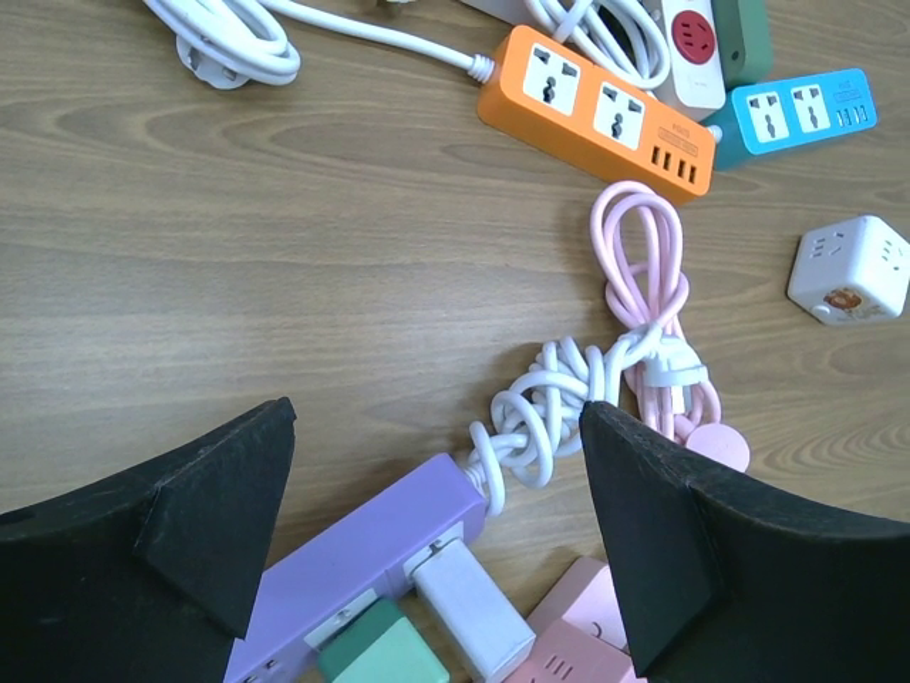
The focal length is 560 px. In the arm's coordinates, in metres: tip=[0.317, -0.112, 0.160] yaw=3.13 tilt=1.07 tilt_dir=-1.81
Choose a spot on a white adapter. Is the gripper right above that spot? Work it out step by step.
White adapter: at (850, 269)
Going straight down, the gripper lands at: (336, 419)
Gap right in the image ≈ 0.341 m
Gap up in the image ≈ 0.101 m
Image right, in the arm's axes = (cos(yaw), sin(yaw)) = (cos(3.13), sin(3.13)) = (-1.000, 0.012)
Image up, in the arm's axes = (-sin(yaw), cos(yaw)) = (-0.012, -1.000)
Move = gap right × image right + gap up × image up = 0.341 × (-1.000, 0.012) + 0.101 × (-0.012, -1.000) = (-0.342, -0.097) m
Goal = tip + move = (0.317, -0.112) + (-0.342, -0.097) = (-0.025, -0.209) m
Distance to move = √((-0.342)² + (-0.097)²) = 0.355 m
Lined up (within 0.02 m)? 0.355 ≥ 0.02, so no
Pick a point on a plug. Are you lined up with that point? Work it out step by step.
Plug: at (491, 633)
Going straight down, the gripper lands at: (336, 419)
Gap right in the image ≈ 0.057 m
Gap up in the image ≈ -0.093 m
Image right, in the arm's axes = (cos(yaw), sin(yaw)) = (cos(3.13), sin(3.13)) = (-1.000, 0.012)
Image up, in the arm's axes = (-sin(yaw), cos(yaw)) = (-0.012, -1.000)
Move = gap right × image right + gap up × image up = 0.057 × (-1.000, 0.012) + (-0.093) × (-0.012, -1.000) = (-0.056, 0.094) m
Goal = tip + move = (0.317, -0.112) + (-0.056, 0.094) = (0.261, -0.018) m
Distance to move = √((-0.056)² + 0.094²) = 0.109 m
Lined up (within 0.02 m)? 0.109 ≥ 0.02, so no
